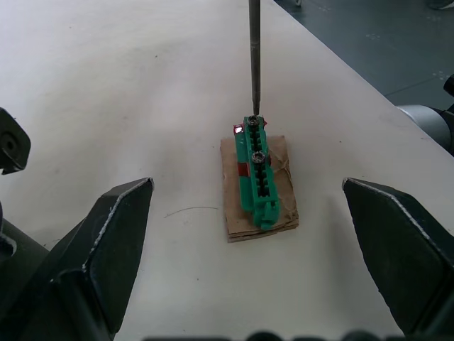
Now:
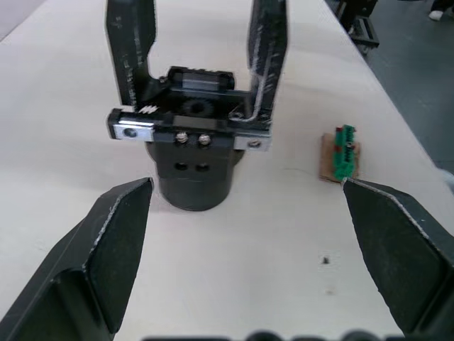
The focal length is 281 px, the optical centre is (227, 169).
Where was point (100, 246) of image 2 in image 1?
on the gripper
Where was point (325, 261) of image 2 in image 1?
out of view
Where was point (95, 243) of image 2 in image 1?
on the gripper
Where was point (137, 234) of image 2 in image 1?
on the gripper
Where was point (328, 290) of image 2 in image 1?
out of view
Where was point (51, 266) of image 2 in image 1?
on the gripper
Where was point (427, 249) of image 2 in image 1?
on the gripper
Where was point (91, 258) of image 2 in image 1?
on the gripper
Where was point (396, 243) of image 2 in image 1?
on the gripper
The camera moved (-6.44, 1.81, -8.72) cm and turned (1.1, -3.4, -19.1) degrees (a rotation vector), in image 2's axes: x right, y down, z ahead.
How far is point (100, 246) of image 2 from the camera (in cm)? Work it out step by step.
In image 1: it moves with the camera, so can't triangulate
Estimated depth ≈ 6.2 cm
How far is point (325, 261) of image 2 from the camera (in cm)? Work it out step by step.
In image 1: out of view, so can't triangulate
Estimated depth ≈ 15.3 cm
